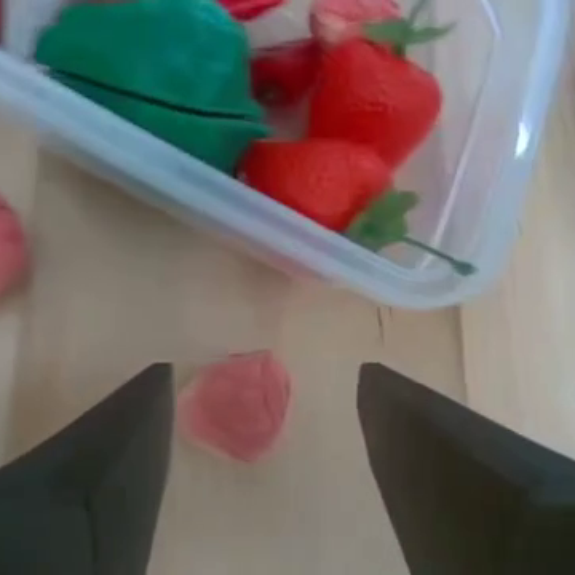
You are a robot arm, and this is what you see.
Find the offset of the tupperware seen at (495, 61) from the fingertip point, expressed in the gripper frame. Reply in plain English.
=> To get to the tupperware seen at (495, 61): 96 mm to the right, 69 mm up and 125 mm forward.
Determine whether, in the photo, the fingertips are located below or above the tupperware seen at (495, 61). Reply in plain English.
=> The fingertips appear below the tupperware seen at (495, 61) in the photo.
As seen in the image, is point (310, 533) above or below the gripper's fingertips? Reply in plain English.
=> Point (310, 533) appears below the gripper's fingertips in the image.
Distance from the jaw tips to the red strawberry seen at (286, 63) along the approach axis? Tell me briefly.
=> 70 mm in the pointing direction.
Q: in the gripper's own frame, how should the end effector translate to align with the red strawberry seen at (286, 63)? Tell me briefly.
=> Jog 8 mm to the right and 65 mm up.
